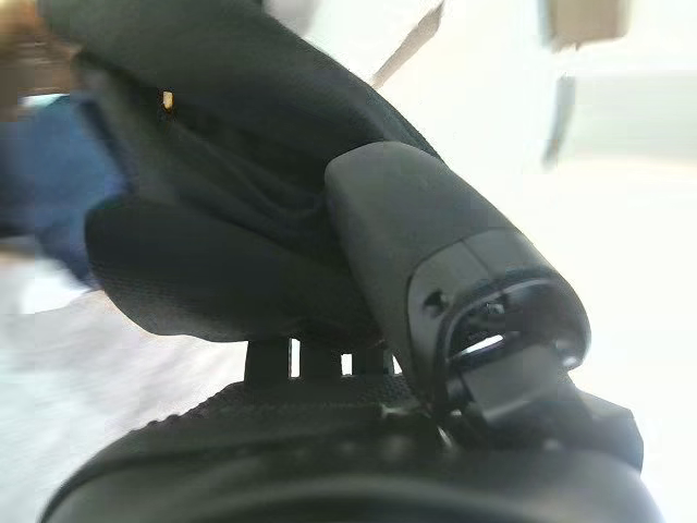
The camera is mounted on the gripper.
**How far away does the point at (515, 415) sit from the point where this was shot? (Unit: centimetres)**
roughly 5.1 centimetres

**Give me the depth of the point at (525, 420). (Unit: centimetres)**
roughly 5.1 centimetres

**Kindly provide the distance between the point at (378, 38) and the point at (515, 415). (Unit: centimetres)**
roughly 57.8 centimetres

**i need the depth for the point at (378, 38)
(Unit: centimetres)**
roughly 50.8 centimetres

